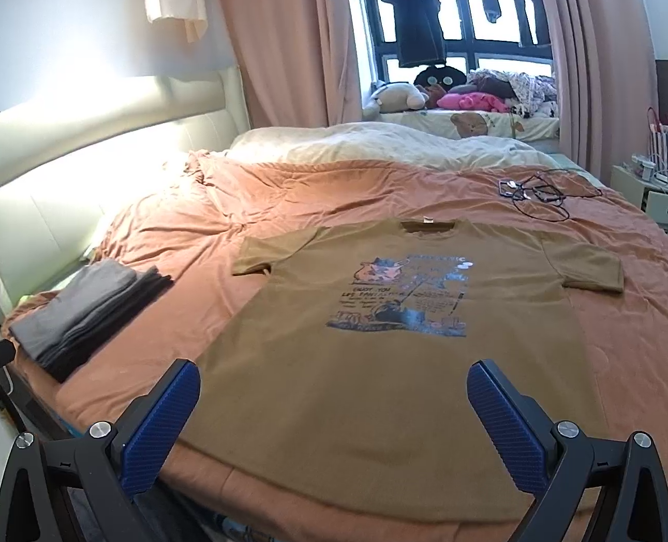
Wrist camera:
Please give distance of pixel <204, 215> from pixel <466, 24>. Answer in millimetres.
roughly 2547 mm
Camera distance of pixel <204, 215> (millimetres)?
roughly 960 mm
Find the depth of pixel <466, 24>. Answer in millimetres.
roughly 1927 mm
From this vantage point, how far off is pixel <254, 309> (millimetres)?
roughly 540 mm
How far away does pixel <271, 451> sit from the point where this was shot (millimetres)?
roughly 288 mm
